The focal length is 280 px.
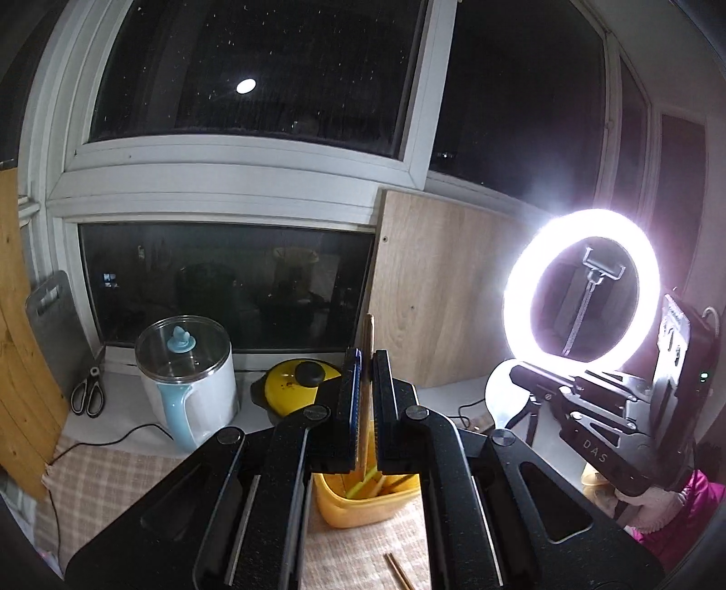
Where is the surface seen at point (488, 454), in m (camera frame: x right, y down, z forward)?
(0.035, 0.047, 0.062)

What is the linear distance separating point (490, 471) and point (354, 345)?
0.606 metres

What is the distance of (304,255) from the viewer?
1.733ft

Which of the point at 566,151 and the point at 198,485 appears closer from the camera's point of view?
the point at 198,485

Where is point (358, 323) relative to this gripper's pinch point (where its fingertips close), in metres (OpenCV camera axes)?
(-0.011, 0.045, 0.495)

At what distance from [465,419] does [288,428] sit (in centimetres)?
57.7

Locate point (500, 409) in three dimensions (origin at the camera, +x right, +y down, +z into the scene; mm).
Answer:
(110, 99, 192)

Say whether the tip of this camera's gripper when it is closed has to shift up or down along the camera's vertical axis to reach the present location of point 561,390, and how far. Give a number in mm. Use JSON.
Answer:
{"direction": "down", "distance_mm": 36}

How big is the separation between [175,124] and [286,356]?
52.0cm

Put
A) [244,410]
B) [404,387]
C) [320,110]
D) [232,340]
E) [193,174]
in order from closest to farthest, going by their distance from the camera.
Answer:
[404,387] < [193,174] < [320,110] < [244,410] < [232,340]

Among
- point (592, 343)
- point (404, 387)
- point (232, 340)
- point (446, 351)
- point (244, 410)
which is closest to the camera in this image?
point (404, 387)

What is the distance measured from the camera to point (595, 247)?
262mm

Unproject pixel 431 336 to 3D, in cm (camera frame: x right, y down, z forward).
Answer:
(14.2, 10.4, 57.0)

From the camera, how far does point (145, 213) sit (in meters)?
0.345

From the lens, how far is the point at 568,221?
26.3 cm

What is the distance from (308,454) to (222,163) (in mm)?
421

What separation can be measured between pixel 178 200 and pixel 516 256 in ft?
2.277

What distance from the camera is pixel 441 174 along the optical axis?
534 millimetres

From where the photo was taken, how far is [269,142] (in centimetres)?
36.9

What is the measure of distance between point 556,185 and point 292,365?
869 mm

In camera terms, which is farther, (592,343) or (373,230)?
(373,230)

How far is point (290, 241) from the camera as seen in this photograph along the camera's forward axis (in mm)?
506

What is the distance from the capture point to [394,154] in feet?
1.520

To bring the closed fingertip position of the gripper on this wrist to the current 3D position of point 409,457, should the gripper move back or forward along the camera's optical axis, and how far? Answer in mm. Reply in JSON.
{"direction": "back", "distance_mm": 62}

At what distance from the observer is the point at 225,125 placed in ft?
1.148

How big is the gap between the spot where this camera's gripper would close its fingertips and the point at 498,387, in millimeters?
136

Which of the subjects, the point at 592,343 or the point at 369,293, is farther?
the point at 369,293
